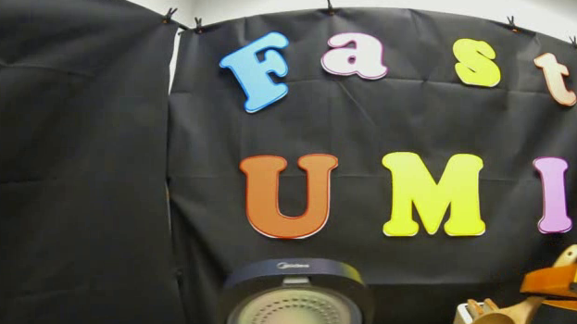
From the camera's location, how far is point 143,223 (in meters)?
0.846

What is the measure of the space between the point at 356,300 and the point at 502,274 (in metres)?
0.699

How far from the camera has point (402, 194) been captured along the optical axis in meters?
0.835

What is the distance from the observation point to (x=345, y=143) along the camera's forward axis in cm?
90.9

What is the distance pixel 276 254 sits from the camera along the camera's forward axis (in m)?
0.878

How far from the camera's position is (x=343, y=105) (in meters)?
0.936

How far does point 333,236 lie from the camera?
2.796 ft

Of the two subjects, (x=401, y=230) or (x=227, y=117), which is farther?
(x=227, y=117)

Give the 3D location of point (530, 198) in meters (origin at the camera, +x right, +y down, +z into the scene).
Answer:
(0.764, 0.077, 0.704)

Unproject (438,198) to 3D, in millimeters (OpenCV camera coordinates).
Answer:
(452, 106, 805)

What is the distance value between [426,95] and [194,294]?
3.625ft

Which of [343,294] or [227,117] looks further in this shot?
[227,117]

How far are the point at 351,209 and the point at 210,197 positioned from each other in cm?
45.8

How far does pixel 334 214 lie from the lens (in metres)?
0.868

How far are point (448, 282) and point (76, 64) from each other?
135.8 centimetres

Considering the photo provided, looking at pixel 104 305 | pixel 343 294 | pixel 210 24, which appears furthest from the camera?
pixel 210 24

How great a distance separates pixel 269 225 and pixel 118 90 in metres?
0.712

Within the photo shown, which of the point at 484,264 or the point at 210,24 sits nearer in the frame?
the point at 484,264

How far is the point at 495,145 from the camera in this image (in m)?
0.784

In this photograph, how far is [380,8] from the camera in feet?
3.191

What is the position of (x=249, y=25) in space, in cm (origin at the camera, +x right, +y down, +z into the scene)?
(-15.4, -63.5, 106.8)

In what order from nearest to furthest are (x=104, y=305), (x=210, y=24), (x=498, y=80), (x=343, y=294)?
(x=343, y=294), (x=104, y=305), (x=498, y=80), (x=210, y=24)

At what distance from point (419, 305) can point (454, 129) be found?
63.3 centimetres
